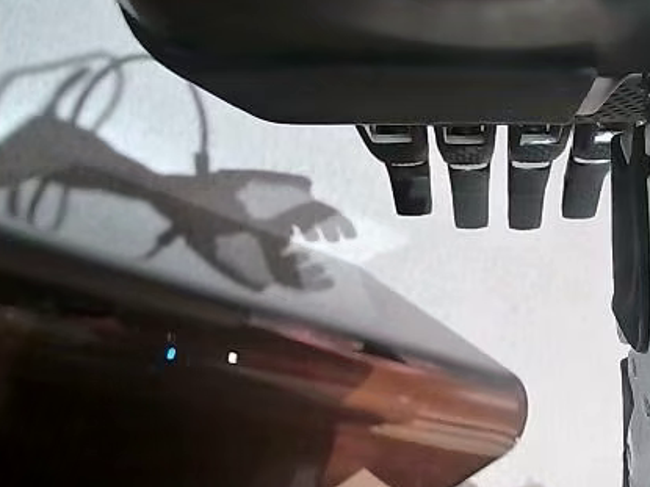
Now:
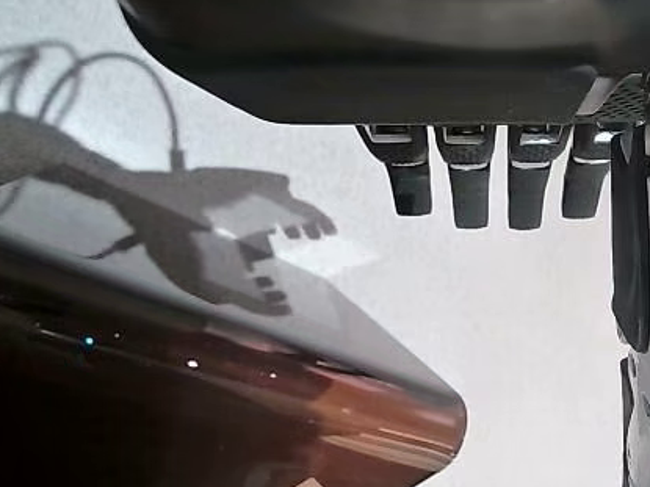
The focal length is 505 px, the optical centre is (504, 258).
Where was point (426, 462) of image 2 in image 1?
[487, 448]
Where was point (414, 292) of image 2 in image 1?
[449, 276]
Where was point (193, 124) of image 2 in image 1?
[217, 117]
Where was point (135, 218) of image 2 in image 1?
[167, 217]
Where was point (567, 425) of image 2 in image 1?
[611, 402]
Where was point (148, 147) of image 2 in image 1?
[174, 144]
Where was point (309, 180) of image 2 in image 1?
[336, 168]
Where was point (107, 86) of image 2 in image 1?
[128, 84]
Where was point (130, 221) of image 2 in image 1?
[163, 220]
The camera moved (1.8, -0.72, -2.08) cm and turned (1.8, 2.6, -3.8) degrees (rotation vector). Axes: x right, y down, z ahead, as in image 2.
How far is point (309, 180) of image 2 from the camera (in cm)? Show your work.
Match in image 1: (336, 168)
Lens distortion: small
Corrected for the turn = (336, 168) rotated by (-1.8, -2.6, 3.8) degrees = (317, 171)
Parallax in y = 171 - 180 = -9 px, too small to triangulate
Estimated depth ≈ 61.4 cm
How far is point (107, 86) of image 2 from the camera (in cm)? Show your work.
Match in image 1: (128, 84)
Lens distortion: small
Corrected for the turn = (128, 84) rotated by (-1.8, -2.6, 3.8) degrees = (108, 70)
Parallax in y = 70 - 86 = -16 px
Pixels from centre = 70 - 258 = -188 px
Depth = (focal length · move down - pixels from centre · move ahead) / parallax = (505 · (-0.72) - (-188) · (-2.08)) / (-16) = (-363.6 - 391.04) / (-16) = -754.64 / (-16) = 47.2 cm
